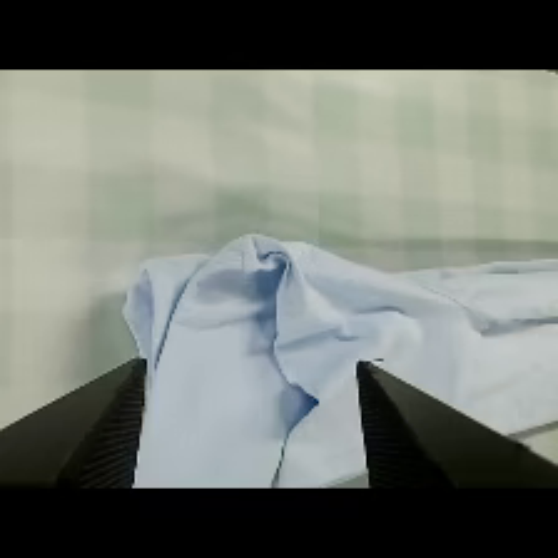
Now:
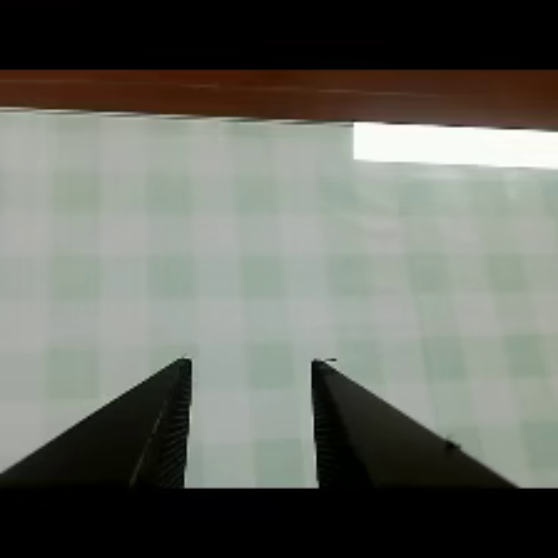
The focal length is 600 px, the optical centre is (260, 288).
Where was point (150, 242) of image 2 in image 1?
out of view
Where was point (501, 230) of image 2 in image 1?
[425, 169]
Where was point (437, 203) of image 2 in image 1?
[360, 122]
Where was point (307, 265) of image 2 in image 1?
[187, 195]
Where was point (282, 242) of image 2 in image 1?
[154, 156]
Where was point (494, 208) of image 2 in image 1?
[421, 138]
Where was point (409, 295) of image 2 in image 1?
[315, 248]
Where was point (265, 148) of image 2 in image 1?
out of view
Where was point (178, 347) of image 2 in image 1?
out of view
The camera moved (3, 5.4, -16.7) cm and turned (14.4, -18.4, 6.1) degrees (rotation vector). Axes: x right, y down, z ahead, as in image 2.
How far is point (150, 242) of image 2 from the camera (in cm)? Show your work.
Match in image 1: out of view, so can't triangulate
Estimated depth: about 50.5 cm
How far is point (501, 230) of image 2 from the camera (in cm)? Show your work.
Match in image 1: (425, 169)
Lens distortion: small
With the camera's turn undone = (425, 169) rotated by (-14.4, 18.4, -6.1) degrees = (646, 286)
Disparity in x = 646 - 501 = 145 px
Pixels from centre = 646 - 260 = 386 px
Depth = (focal length * move right - pixels from centre * move ahead) / disparity = (600 * 3 - 386 * (-16.7)) / 145 = (1800 - (-6446.2)) / 145 = 8246.2 / 145 = 56.9 cm
